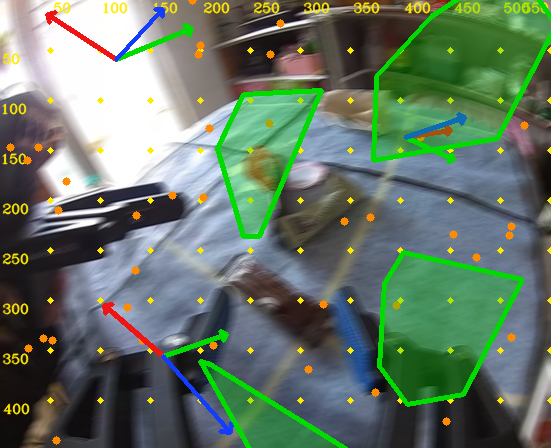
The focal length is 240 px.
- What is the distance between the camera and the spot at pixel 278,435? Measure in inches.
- approximately 3.7 in
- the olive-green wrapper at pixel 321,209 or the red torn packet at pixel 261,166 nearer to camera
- the olive-green wrapper
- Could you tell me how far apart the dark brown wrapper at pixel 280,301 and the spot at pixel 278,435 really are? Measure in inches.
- approximately 3.3 in
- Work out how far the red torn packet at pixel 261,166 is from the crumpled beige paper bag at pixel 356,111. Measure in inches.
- approximately 6.3 in
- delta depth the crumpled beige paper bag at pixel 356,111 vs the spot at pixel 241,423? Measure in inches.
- approximately 6.8 in
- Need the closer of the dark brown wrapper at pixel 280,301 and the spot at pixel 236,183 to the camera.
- the dark brown wrapper at pixel 280,301
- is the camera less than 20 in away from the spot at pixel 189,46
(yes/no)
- no
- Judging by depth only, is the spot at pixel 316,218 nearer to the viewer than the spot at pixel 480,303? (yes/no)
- no
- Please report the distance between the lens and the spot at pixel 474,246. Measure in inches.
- approximately 5.2 in
